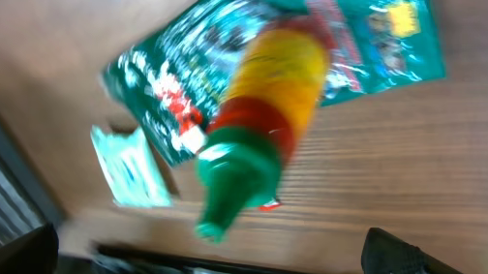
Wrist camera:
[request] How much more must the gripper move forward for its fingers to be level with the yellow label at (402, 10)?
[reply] 14.4cm.
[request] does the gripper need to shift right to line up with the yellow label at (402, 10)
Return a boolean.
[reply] true
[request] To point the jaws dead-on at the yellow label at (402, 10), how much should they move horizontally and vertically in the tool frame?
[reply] Right 12.3cm; up 5.7cm.
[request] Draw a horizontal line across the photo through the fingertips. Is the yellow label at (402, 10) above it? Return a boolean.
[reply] True.
